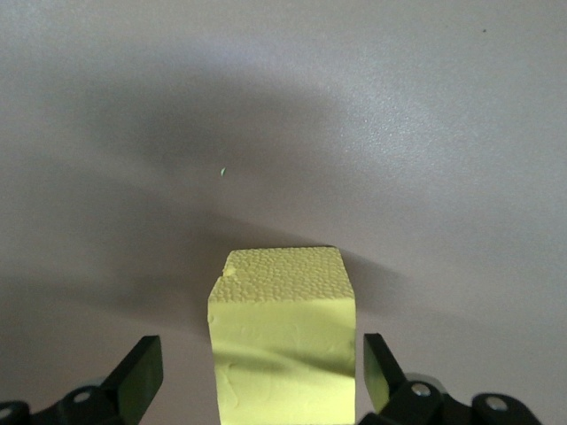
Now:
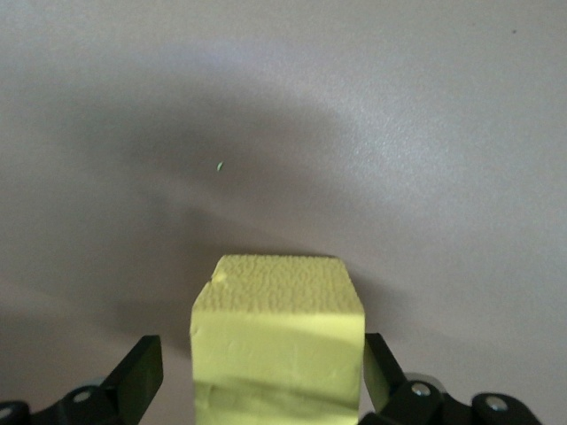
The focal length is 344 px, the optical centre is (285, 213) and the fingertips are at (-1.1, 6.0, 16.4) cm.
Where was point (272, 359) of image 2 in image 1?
[278, 339]
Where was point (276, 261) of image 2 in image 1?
[279, 253]
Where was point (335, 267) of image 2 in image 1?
[331, 256]
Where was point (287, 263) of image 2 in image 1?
[289, 254]
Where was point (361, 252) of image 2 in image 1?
[355, 240]
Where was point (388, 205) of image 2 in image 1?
[377, 197]
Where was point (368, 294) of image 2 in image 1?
[363, 277]
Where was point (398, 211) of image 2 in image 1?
[386, 201]
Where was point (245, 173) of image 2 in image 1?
[246, 171]
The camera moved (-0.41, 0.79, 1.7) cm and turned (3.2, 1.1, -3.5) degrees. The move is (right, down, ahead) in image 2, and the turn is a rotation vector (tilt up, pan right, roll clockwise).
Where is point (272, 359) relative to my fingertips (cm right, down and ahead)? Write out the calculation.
In image 1: (278, 339)
Lens distortion: small
With the camera's turn undone = (278, 339) rotated by (-3.2, -1.1, 3.5) degrees = (263, 360)
Parallax in x = 263 − 272 = -9 px, too small to triangulate
Estimated depth ≈ 11.4 cm
Right of the camera = (x − centre x) × depth ÷ focal length = (272 − 285) × 11.4 ÷ 344 = -0.4 cm
Down from the camera = (y − centre y) × depth ÷ focal length = (359 − 213) × 11.4 ÷ 344 = 4.8 cm
From the fingertips = (right, down, depth) − fingertips = (-0.4, 4.8, 11.4) − (-1.1, 6.0, 16.4) = (0.7, -1.2, -5.0) cm
If I closed now, would that point be between the fingertips? maybe
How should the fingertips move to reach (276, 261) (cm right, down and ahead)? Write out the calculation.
In image 1: (279, 253)
Lens distortion: small
With the camera's turn undone = (279, 253) rotated by (-3.2, -1.1, 3.5) degrees = (269, 272)
Parallax in y = 272 − 261 = 11 px
Pixels from centre = 272 − 213 = 59 px
Depth = (focal length × move down − pixels from centre × move ahead) ÷ parallax = (344 × 0.79 − 59 × 1.7) ÷ 11 = (271.76 − 100.3) ÷ 11 = 171.46 ÷ 11 = 15.6 cm
Right of the camera = (x − centre x) × depth ÷ focal length = (276 − 285) × 15.6 ÷ 344 = -0.4 cm
Down from the camera = (y − centre y) × depth ÷ focal length = (261 − 213) × 15.6 ÷ 344 = 2.2 cm
From the fingertips = (right, down, depth) − fingertips = (-0.4, 2.2, 15.6) − (-1.1, 6.0, 16.4) = (0.7, -3.8, -0.8) cm
If I closed now, would that point be between the fingertips? no
